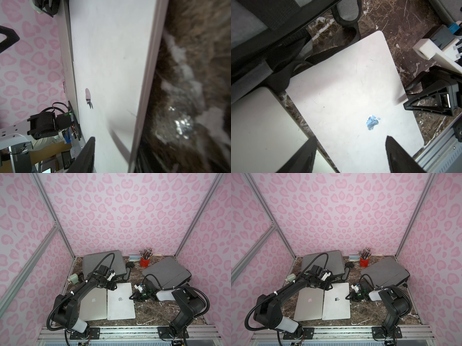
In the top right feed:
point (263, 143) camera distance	6.1 inches
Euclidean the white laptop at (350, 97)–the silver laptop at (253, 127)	6.1 inches
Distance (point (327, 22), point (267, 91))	5.7 inches
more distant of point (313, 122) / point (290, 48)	point (313, 122)
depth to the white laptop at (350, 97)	7.5 inches
